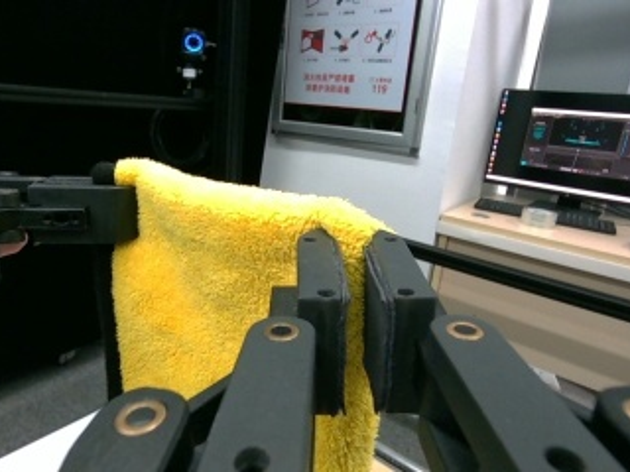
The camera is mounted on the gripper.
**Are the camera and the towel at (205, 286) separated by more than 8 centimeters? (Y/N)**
Y

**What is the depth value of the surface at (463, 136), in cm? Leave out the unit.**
142.2

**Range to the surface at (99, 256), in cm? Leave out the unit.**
19.8

